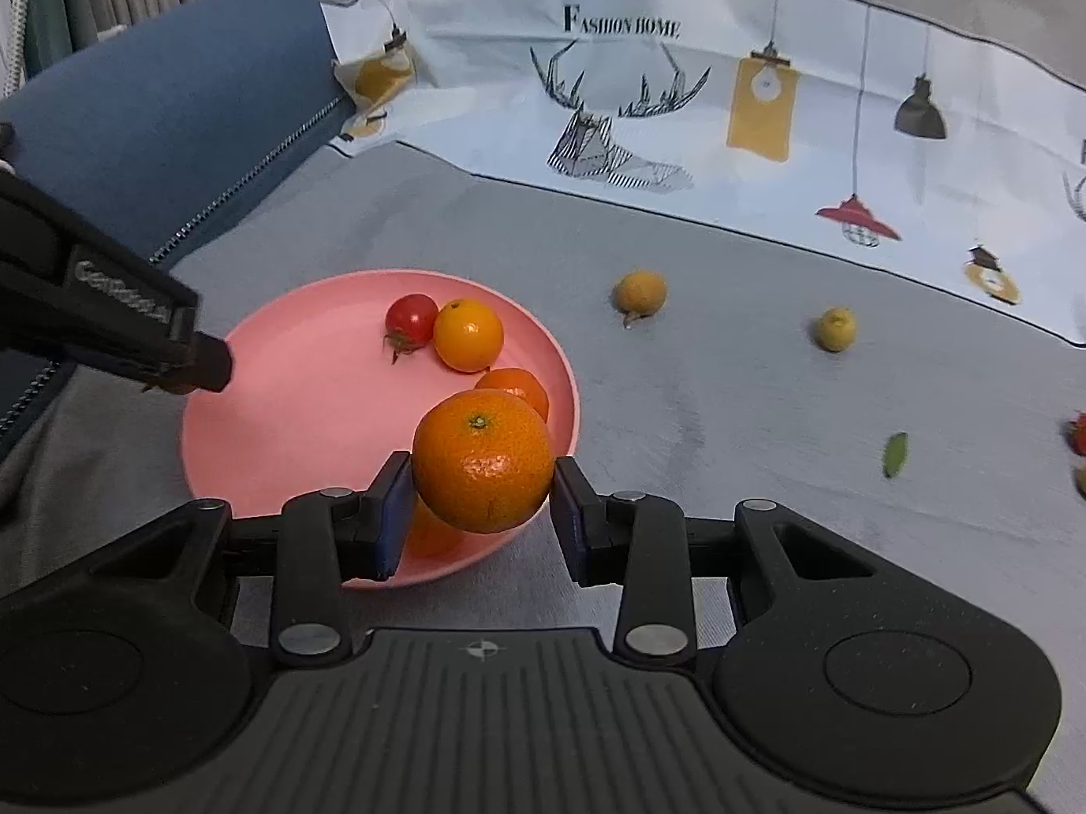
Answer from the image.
If I poke the grey cloth at pixel [727, 433] on its right side, will it slide toward the centre of the photo?
Answer: Yes.
Which side of centre, right or left, is the only one the part of the grey cloth at pixel [727, 433] is absent from?
Answer: Left.
The pink plate at pixel [301, 402] gets reached by a sideways scan starting at the image centre if the scan goes which way, left or right?
Answer: Left.
If this scene were split into depth-ordered layers for compositing, would the layer for the mandarin at pixel [484, 461] sit below the layer for the cherry tomato at pixel [412, 319]?
Answer: No.
